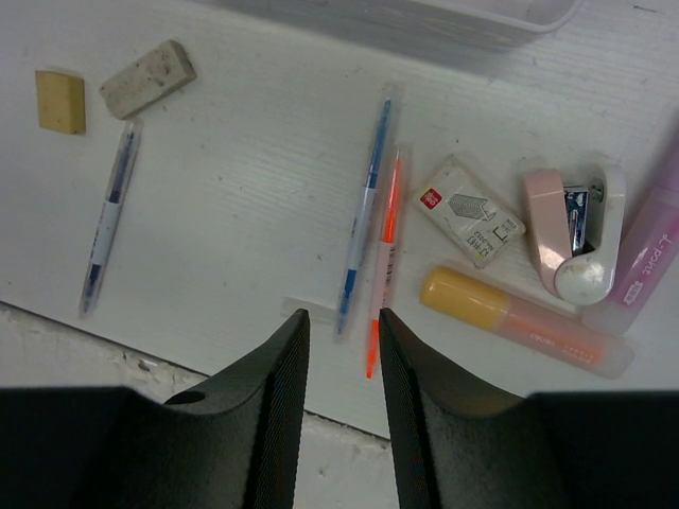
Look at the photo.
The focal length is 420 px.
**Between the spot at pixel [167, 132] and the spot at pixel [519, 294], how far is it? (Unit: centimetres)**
Estimated: 22.2 centimetres.

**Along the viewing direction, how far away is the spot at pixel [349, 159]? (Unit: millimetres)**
226 millimetres from the camera.

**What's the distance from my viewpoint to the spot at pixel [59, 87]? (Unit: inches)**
9.3 inches from the camera.

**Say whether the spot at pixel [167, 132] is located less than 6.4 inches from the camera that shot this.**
no

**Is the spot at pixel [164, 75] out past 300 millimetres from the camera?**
no

